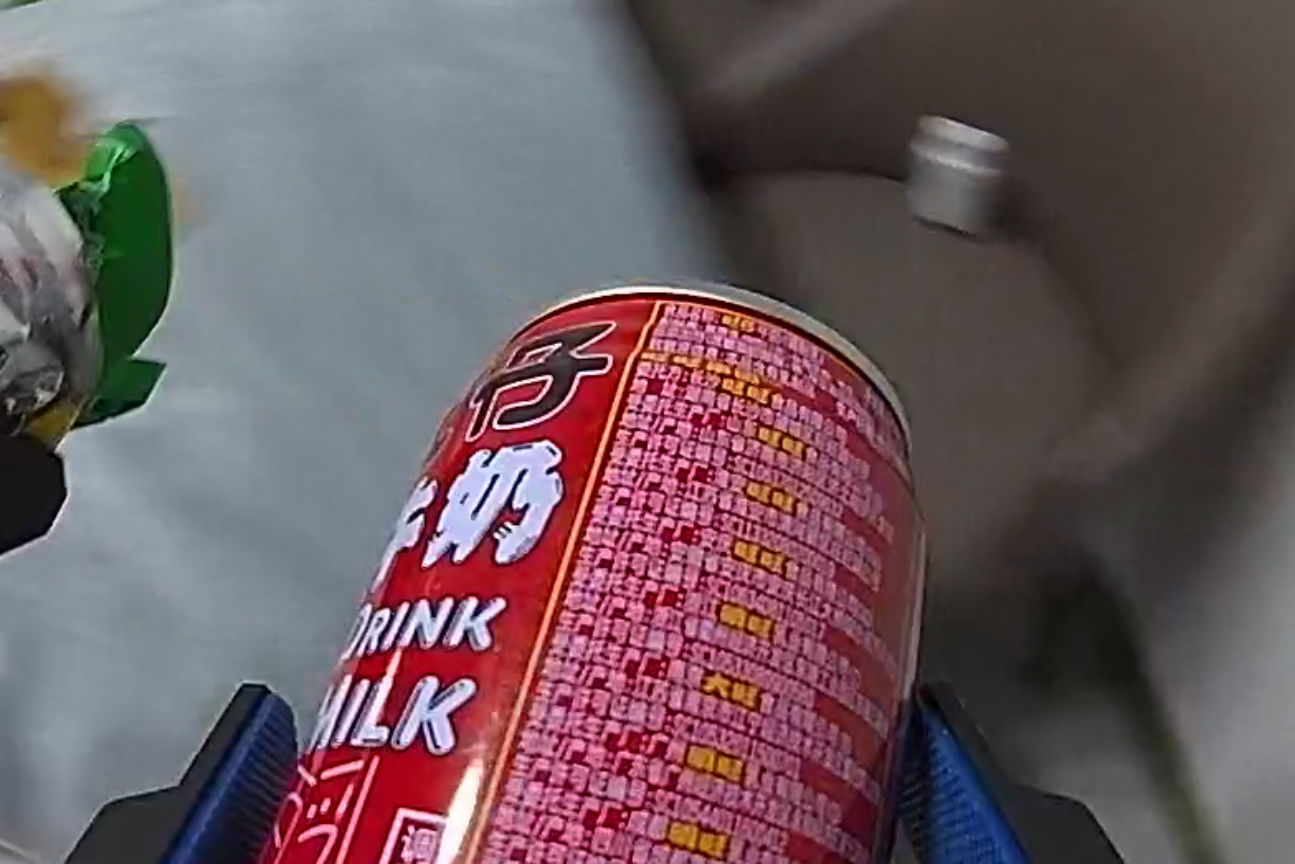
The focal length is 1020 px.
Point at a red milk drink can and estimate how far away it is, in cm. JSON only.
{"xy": [630, 712], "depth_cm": 8.7}
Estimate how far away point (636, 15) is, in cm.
112.2
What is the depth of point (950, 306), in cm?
79.3
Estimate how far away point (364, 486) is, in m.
0.34
